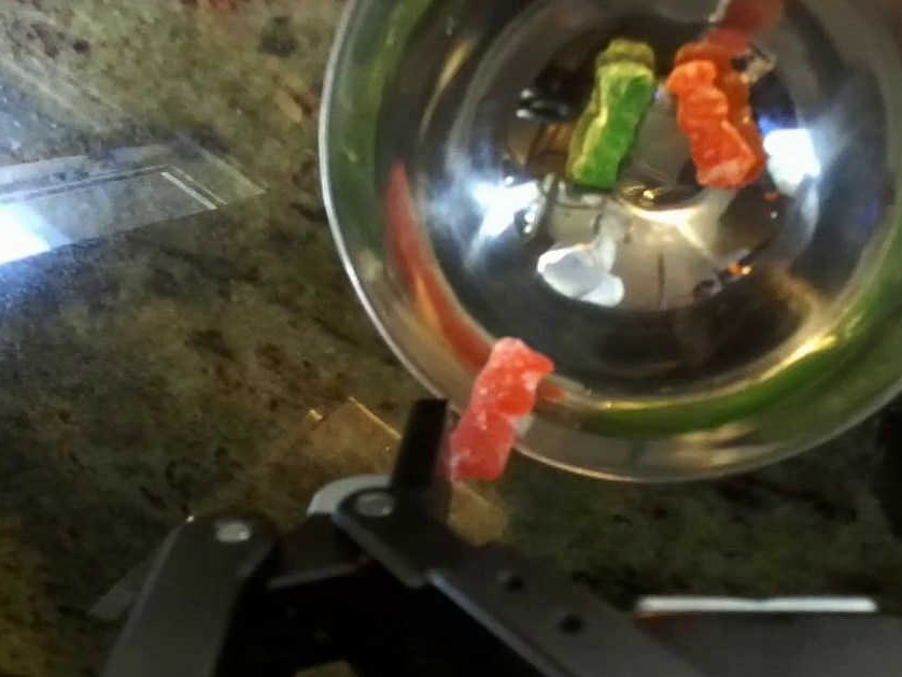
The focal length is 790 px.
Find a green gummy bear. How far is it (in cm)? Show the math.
Pixel: (614, 118)
Opposite edges: (587, 185), (633, 61)
Apparent span = sqrt((633 - 587)**2 + (185 - 61)**2) = 132 px
True span ~ 3.0 cm
Distance = focal length * true span / apparent span = 790 * 3.0 / 132 = 18.0 cm
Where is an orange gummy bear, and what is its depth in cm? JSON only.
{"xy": [720, 124], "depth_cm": 17.9}
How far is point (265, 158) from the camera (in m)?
0.222
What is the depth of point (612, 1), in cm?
17.7
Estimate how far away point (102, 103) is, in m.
0.228
